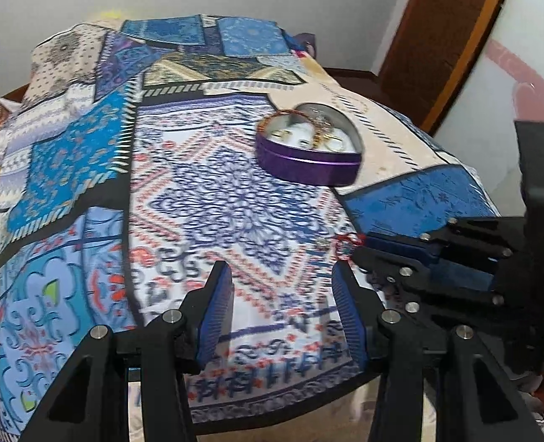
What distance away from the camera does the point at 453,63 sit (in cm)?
116.1

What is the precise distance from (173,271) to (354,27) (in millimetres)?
2085

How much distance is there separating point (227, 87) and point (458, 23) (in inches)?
72.77

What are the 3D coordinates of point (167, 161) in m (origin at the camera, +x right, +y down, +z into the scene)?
(-0.095, -0.053, 0.216)

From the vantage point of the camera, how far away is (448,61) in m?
1.191

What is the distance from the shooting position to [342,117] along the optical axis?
24.3cm

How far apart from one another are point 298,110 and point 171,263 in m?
0.194

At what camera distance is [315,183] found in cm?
22.0

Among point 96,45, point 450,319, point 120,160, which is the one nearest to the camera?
point 450,319

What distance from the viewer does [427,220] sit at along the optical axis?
201 mm

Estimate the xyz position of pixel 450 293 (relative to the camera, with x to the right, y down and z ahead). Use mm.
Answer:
(95, 41, 111)

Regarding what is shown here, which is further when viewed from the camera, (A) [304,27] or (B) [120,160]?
(A) [304,27]

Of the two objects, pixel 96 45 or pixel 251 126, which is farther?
pixel 96 45

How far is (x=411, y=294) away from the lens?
12.8 cm

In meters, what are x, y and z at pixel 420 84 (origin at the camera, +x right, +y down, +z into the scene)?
(1.105, -0.999, 1.492)

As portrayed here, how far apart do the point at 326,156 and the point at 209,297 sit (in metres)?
0.150

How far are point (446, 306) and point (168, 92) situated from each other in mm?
348

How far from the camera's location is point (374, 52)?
1.739 m

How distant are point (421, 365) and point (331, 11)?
1945mm

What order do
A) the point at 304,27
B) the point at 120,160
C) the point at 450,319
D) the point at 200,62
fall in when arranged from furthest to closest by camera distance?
the point at 304,27
the point at 200,62
the point at 120,160
the point at 450,319

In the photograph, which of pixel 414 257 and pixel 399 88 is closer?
pixel 414 257

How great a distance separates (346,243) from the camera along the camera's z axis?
0.189 meters

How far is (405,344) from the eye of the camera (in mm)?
62
